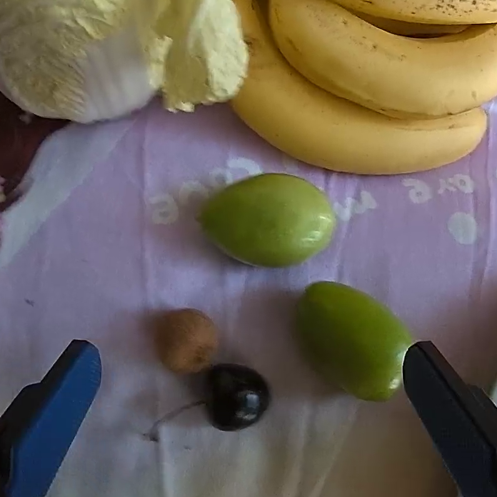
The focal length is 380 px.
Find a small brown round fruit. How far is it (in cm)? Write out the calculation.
Pixel: (187, 339)
Opposite edges: (155, 340), (218, 340)
Size in the image = 218 - 155 = 63 px
Actual size ≈ 2.4 cm
Depth = focal length * actual size / size in the image = 380 * 2.4 / 63 = 14.5 cm
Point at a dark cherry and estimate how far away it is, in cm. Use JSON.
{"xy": [239, 396], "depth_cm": 13.6}
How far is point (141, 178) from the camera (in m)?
0.171
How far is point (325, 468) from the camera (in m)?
0.142
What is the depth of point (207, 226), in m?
0.152
